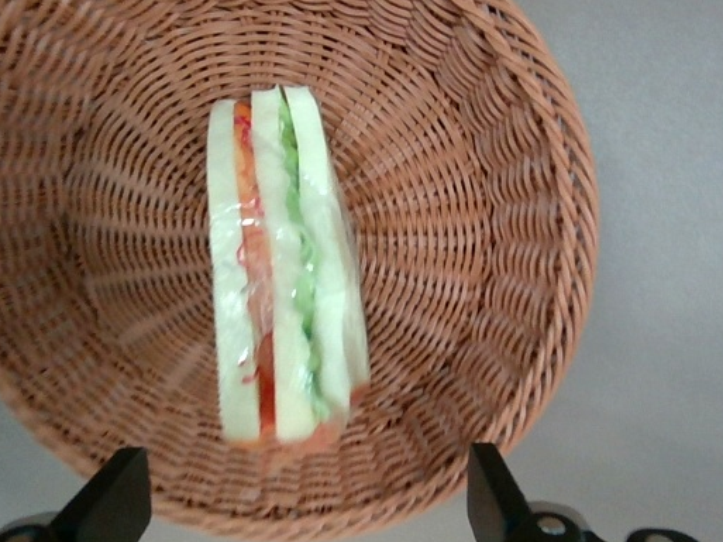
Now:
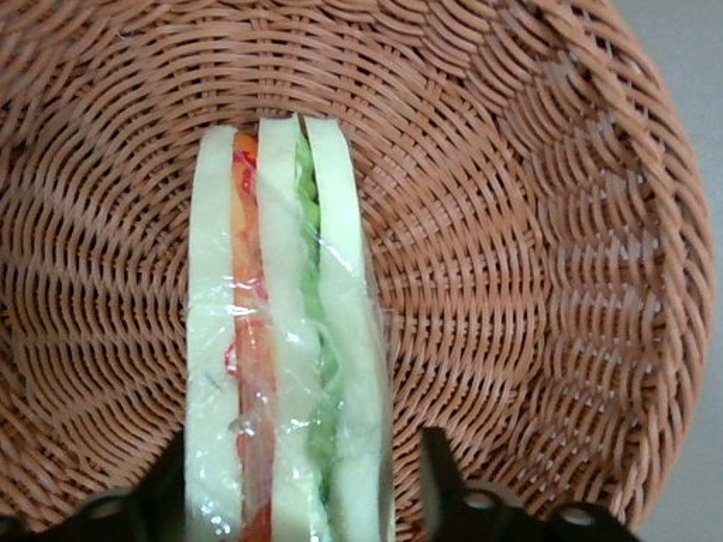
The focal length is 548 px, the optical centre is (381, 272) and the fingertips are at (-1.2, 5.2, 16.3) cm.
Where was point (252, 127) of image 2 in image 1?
[247, 99]
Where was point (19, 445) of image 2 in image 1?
[98, 360]
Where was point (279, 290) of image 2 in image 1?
[271, 207]
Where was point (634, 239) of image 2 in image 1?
[537, 155]
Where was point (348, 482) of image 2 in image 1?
[322, 323]
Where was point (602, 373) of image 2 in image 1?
[529, 264]
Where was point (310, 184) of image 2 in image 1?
[291, 135]
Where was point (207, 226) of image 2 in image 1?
[219, 169]
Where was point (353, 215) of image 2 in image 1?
[323, 154]
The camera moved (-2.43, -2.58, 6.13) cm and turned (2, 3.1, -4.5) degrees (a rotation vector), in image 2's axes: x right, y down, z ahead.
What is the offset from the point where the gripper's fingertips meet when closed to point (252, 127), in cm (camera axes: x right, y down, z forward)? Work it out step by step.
In image 1: (247, 99)
Lens distortion: small
Corrected for the turn = (247, 99) rotated by (-2, -3.1, 4.5) degrees = (230, 106)
Parallax in x = 230 - 252 = -22 px
Pixels from centre = 230 - 381 = -151 px
Depth = (focal length * move right - pixels from centre * move ahead) / parallax = (548 * (-2.43) - (-151) * 6.13) / (-22) = (-1331.64 - (-925.63)) / (-22) = -406.01 / (-22) = 18.5 cm
Right of the camera = (x - centre x) * depth / focal length = (252 - 381) * 18.5 / 548 = -4.4 cm
Down from the camera = (y - centre y) * depth / focal length = (127 - 272) * 18.5 / 548 = -4.9 cm
From the fingertips = (right, down, depth) - fingertips = (-4.4, -4.9, 18.5) - (-1.2, 5.2, 16.3) = (-3.2, -10.1, 2.2) cm
Between the fingers? no
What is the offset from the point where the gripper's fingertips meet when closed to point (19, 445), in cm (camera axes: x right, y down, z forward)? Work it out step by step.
In image 1: (98, 360)
Lens distortion: small
Corrected for the turn = (98, 360) rotated by (-2, -3.1, 4.5) degrees = (50, 358)
Parallax in y = 358 - 445 = -87 px
Pixels from centre = 358 - 272 = 86 px
Depth = (focal length * move down - pixels from centre * move ahead) / parallax = (548 * (-2.58) - 86 * 6.13) / (-87) = (-1413.84 - 527.18) / (-87) = -1941.02 / (-87) = 22.3 cm
Right of the camera ~ -14.9 cm
Down from the camera ~ 7.1 cm
From the fingertips = (right, down, depth) - fingertips = (-14.9, 7.1, 22.3) - (-1.2, 5.2, 16.3) = (-13.7, 1.9, 6.0) cm
Between the fingers? no
